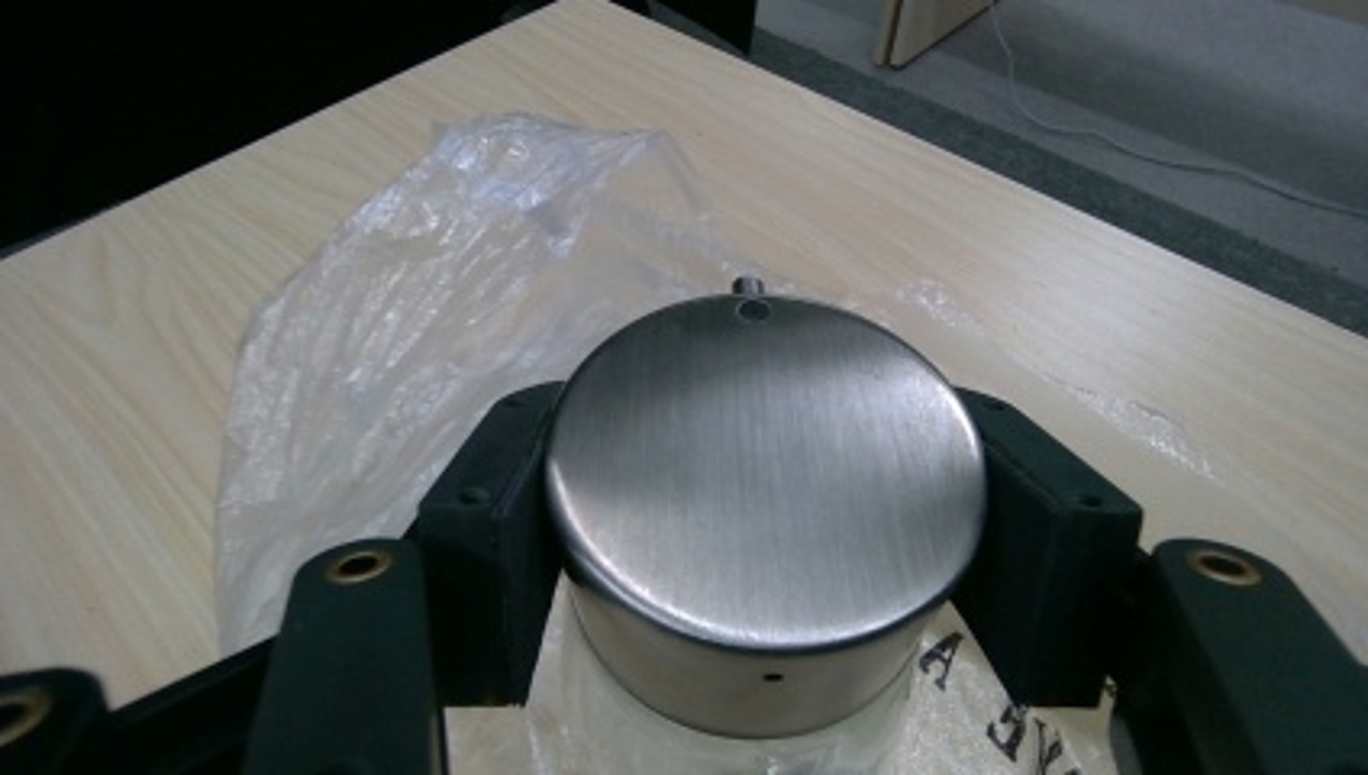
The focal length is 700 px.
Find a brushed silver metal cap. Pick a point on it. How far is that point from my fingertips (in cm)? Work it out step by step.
Where the fingertips would meet: pixel (738, 428), depth ≈ 11.2 cm
Brushed silver metal cap: pixel (766, 453), depth ≈ 7.5 cm
Forward = object depth - fingertip depth = 7.5 - 11.2 = -3.7 cm
Right of the fingertips ≈ 0.0 cm
Down from the fingertips ≈ 0.1 cm
Total distance = √(forward² + right² + down²) = √((-3.7)² + 0.0² + 0.1²) = 3.7 cm
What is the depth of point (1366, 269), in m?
1.258
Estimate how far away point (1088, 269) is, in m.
0.325
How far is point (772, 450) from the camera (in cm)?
7.5
